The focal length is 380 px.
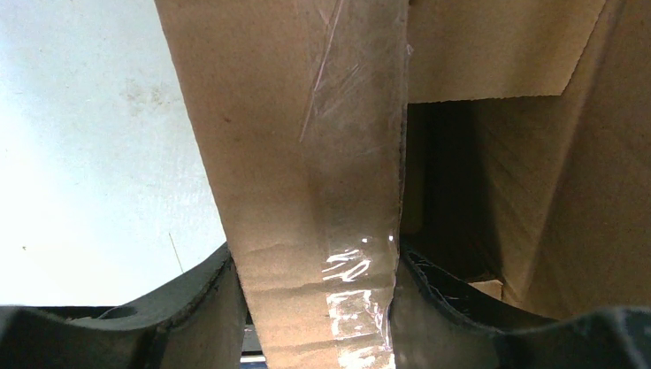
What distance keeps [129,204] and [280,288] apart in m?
0.166

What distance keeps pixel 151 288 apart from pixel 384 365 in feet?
0.674

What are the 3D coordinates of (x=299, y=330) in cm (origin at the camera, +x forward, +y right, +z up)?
(12.3, -0.9, -4.8)

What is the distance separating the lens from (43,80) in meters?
0.186

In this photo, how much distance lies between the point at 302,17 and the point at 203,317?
2.59 inches

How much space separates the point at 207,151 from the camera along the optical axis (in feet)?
0.270

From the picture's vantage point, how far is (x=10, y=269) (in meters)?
0.236

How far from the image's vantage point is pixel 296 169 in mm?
88

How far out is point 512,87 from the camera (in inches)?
3.77

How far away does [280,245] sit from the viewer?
0.331ft

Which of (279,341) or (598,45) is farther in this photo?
(279,341)

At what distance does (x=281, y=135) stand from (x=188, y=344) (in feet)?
0.154

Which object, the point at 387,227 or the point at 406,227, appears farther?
the point at 406,227

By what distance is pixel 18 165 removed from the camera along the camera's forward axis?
204 mm

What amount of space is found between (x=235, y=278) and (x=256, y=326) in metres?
0.020

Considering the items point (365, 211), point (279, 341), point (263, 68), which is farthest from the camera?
point (279, 341)

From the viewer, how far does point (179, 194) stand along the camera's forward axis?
0.240 m

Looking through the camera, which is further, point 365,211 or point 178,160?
point 178,160

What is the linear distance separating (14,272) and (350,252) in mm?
248

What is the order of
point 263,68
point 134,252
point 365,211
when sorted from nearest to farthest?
point 263,68
point 365,211
point 134,252

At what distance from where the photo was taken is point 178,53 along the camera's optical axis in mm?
71

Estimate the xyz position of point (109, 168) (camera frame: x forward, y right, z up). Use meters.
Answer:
(0.219, -0.125, 0.009)

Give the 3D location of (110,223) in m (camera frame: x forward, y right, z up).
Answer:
(0.238, -0.136, -0.025)
